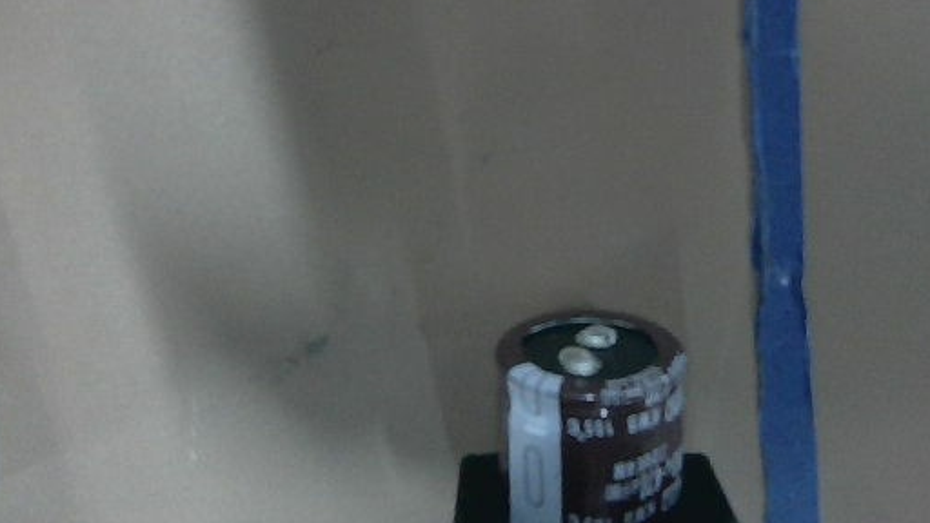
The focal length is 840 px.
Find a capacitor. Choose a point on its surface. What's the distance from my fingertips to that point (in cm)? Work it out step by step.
Where the fingertips would meet: at (582, 508), depth ≈ 16.0 cm
Capacitor: at (594, 398), depth ≈ 12.6 cm
Forward = object depth − fingertip depth = 12.6 − 16.0 = -3.4 cm
Right of the fingertips ≈ -0.1 cm
Down from the fingertips ≈ -2.9 cm
Distance = √(forward² + right² + down²) = √((-3.4)² + (-0.1)² + (-2.9)²) = 4.5 cm
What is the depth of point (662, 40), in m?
0.14
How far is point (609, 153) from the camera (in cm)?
14.4
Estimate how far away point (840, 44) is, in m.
0.14
